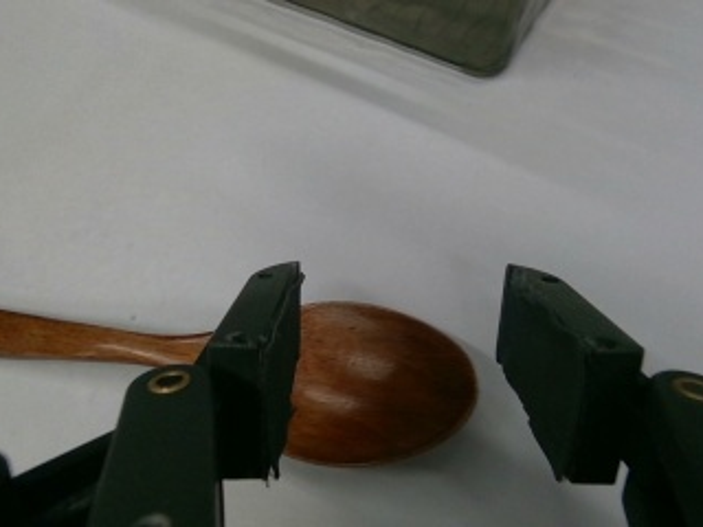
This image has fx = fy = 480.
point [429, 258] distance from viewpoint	14.4 cm
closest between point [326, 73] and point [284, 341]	point [284, 341]
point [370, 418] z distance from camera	9.7 cm
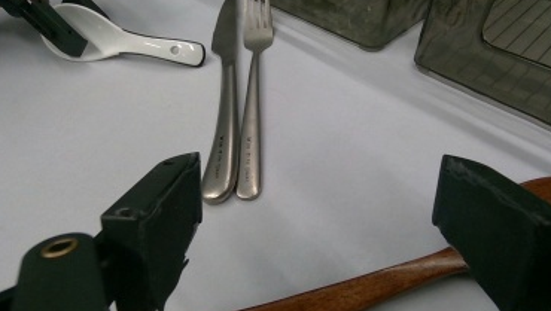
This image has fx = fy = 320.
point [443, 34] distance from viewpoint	18.2 cm
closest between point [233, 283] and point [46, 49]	point [233, 283]
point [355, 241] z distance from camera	13.9 cm
